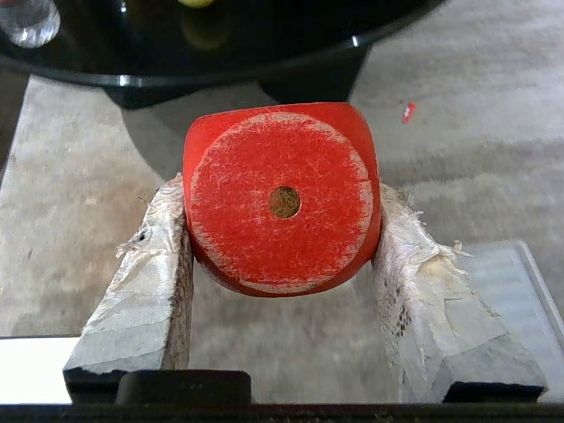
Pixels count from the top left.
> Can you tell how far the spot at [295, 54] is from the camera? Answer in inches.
Looks like 16.7 in.
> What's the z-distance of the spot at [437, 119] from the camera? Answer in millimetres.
That's 923 mm.
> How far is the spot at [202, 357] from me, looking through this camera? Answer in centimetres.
Approximately 68.4 cm.
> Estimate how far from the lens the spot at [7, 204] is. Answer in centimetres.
83.3 cm.
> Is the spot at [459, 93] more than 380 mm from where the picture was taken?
Yes.
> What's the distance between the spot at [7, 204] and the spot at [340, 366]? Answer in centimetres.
I'd say 81.9 cm.
